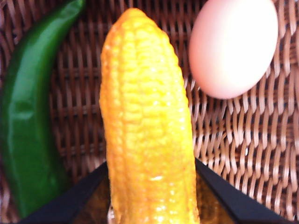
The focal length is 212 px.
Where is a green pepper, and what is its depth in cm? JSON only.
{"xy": [28, 121], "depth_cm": 9.7}
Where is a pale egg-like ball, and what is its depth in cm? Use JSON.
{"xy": [233, 46], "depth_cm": 10.7}
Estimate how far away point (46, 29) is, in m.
0.10
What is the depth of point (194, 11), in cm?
13.9
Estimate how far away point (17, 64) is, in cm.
9.7
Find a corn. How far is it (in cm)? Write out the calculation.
Position in the image: (147, 126)
Edge pixels: (103, 123), (189, 113)
Span in pixels = sqrt((189 - 103)^2 + (123 - 113)^2) = 87 px
Physical span ≈ 3.7 cm
Distance from the camera = focal length * physical span / span in pixels = 212 * 3.7 / 87 = 9.0 cm
